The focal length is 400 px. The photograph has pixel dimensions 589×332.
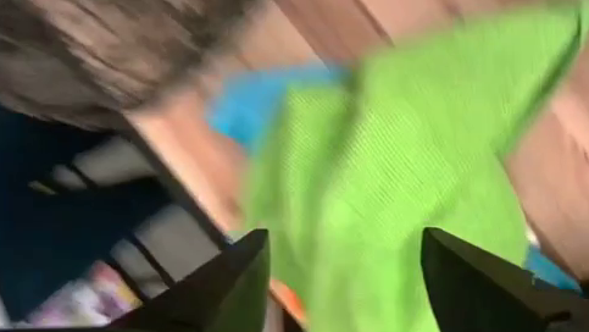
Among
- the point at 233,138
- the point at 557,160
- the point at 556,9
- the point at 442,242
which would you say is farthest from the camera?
the point at 233,138

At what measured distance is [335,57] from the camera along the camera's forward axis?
0.249m

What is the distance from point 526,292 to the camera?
6.6 cm

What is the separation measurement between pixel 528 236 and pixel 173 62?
0.271 m

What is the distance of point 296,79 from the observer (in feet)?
0.876

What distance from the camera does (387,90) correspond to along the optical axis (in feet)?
0.696

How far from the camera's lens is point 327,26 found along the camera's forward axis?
0.801 feet

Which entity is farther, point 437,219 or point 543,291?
point 437,219

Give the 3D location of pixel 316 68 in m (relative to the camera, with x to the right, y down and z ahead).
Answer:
(0.015, -0.063, 0.258)

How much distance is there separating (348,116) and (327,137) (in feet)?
0.058

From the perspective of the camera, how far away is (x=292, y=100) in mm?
236

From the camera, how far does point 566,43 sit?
0.605 ft

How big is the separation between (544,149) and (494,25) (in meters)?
0.075

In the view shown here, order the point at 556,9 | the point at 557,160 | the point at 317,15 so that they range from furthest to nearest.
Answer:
the point at 317,15 > the point at 557,160 > the point at 556,9

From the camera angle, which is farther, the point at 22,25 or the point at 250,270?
the point at 22,25

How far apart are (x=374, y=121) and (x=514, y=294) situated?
0.510 feet

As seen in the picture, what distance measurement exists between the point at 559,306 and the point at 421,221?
0.541 ft

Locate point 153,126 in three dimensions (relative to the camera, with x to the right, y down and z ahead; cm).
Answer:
(-12.3, -3.4, 35.2)

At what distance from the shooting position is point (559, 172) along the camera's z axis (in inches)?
8.39

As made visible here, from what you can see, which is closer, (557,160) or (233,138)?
(557,160)

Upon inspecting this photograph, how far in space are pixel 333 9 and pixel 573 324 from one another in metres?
0.218

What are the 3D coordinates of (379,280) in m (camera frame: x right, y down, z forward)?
(0.052, 0.069, 0.233)

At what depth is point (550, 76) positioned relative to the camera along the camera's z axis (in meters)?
0.194
